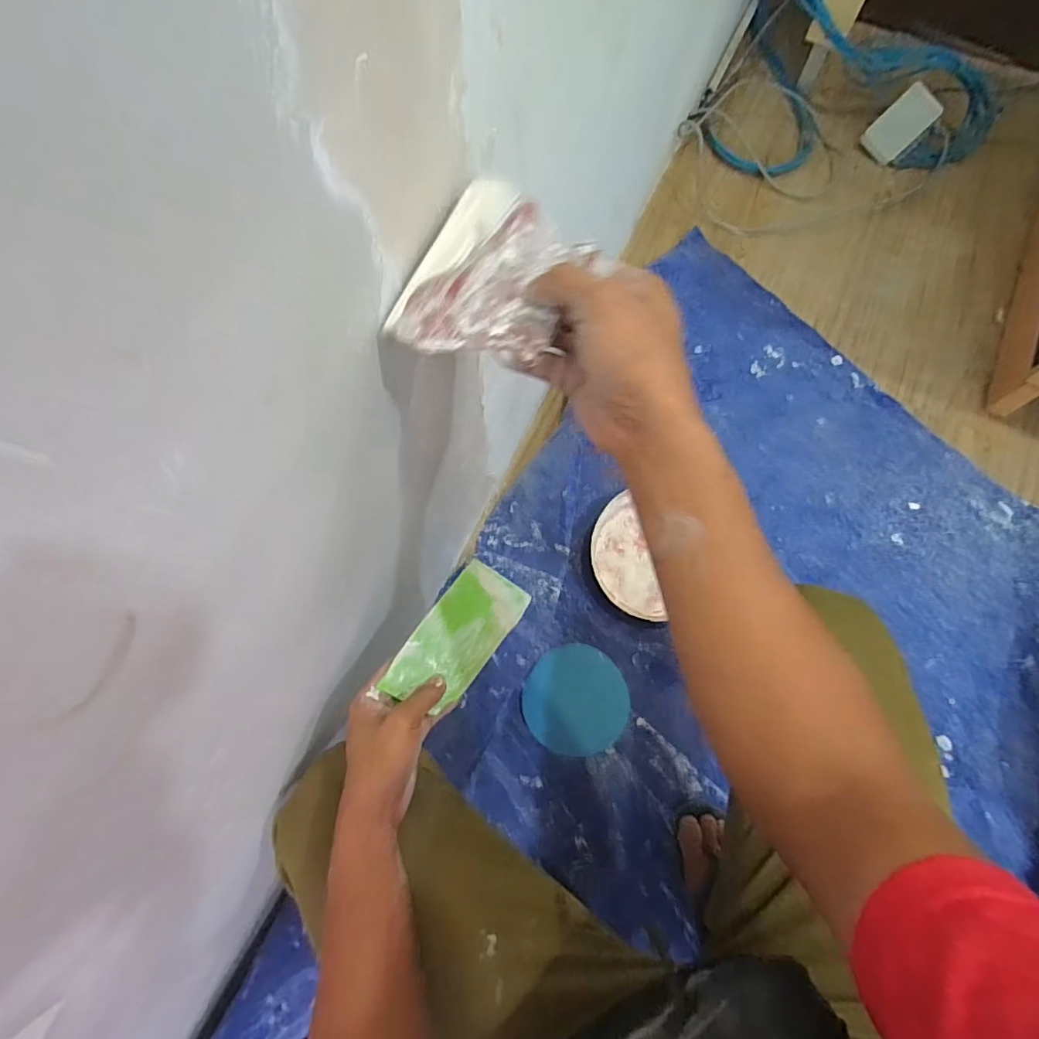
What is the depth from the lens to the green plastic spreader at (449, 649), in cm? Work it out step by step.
Opposite edges: (495, 570), (395, 701)
Real size across the line of sight ≈ 16.3 cm
Apparent size = √((495 - 395)² + (701 - 570)²) = 165 px
Focal length ≈ 550 px
Distance from the camera = focal length · real size / apparent size = 550 · 16.3 / 165 = 54.3 cm
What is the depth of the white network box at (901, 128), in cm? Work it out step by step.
Opposite edges: (869, 157), (932, 93)
Real size across the line of sight ≈ 17.8 cm
Apparent size = √((932 - 869)² + (157 - 93)²) = 90 px
Distance from the camera = focal length · real size / apparent size = 550 · 17.8 / 90 = 108.8 cm
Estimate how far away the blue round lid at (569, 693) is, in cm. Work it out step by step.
Opposite edges: (576, 643), (576, 757)
Real size across the line of sight ≈ 16.5 cm
Apparent size = 757 - 643 = 114 px
Distance from the camera = focal length · real size / apparent size = 550 · 16.5 / 114 = 79.6 cm
